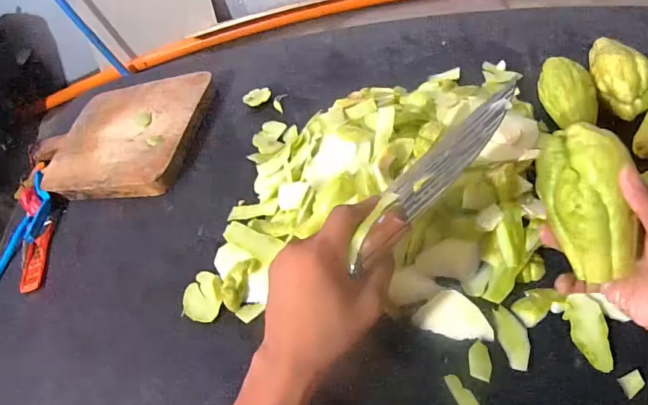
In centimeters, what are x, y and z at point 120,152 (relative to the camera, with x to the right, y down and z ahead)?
(-32.1, -7.4, 66.3)

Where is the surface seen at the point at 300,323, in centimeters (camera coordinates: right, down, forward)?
(-1.8, 8.2, 31.1)

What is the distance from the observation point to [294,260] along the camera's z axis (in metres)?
0.32

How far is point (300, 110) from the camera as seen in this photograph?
63.9 centimetres

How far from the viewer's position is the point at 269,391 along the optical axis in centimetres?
31.4

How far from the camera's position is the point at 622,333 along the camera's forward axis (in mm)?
325

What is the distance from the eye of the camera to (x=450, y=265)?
424 millimetres

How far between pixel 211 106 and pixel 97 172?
212 millimetres

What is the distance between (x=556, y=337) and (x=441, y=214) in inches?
6.33

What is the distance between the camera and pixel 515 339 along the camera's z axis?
1.179 feet

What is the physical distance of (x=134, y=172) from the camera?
2.055ft

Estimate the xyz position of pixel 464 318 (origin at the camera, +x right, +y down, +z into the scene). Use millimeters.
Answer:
(121, 104, 385)

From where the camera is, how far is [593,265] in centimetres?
27.8

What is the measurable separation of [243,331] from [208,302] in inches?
2.08

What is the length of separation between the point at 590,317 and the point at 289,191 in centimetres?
32.3

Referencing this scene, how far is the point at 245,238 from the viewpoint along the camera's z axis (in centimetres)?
48.8

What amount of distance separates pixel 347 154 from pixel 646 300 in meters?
0.31
